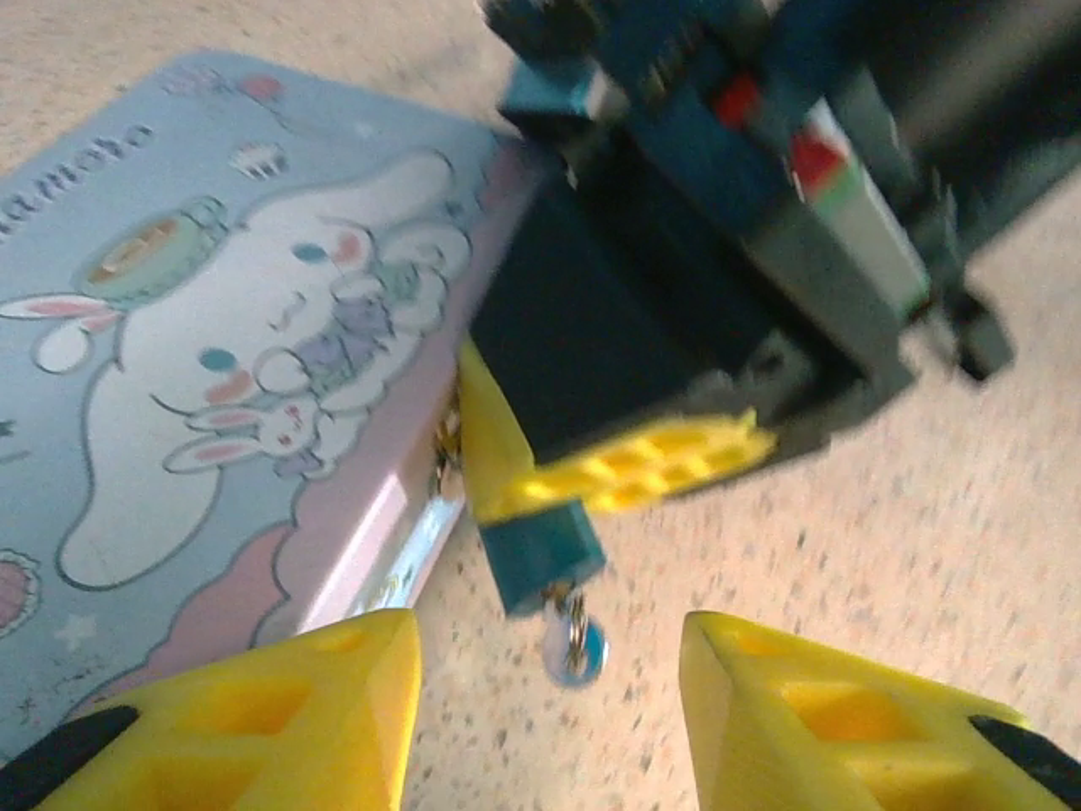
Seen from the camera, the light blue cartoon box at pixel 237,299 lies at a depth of 14.6 centimeters.
